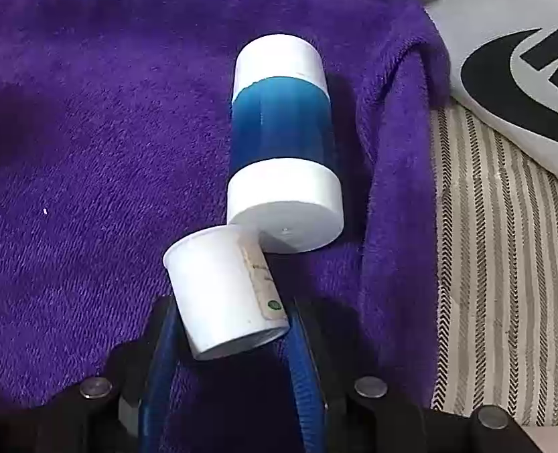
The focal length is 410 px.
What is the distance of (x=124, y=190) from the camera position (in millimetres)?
147

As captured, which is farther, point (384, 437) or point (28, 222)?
point (28, 222)

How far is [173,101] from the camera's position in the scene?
16.9 centimetres

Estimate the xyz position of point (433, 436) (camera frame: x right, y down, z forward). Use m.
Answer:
(0.032, 0.042, 0.072)

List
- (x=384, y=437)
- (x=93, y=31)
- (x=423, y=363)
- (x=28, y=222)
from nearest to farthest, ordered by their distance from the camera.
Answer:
(x=384, y=437) → (x=423, y=363) → (x=28, y=222) → (x=93, y=31)

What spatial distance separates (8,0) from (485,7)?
241 mm

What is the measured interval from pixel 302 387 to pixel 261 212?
49 mm

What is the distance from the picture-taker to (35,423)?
66 mm

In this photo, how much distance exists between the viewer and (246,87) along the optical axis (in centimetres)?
13.6

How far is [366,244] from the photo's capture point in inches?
5.22

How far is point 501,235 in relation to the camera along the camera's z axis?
15.7cm

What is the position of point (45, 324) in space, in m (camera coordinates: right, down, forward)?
(-0.078, 0.035, 0.121)

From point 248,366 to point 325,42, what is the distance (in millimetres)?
135

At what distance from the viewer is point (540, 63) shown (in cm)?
12.9

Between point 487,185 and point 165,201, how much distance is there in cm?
13.9

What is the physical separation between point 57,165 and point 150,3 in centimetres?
9.1

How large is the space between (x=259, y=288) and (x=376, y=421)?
50 mm

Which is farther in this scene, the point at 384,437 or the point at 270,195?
the point at 270,195

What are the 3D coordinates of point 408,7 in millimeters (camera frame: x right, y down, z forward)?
(57, -90, 149)

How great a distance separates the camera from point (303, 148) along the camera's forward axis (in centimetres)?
12.0

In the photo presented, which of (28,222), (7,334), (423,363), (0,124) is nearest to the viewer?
(423,363)

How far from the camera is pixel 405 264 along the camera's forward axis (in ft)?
0.37
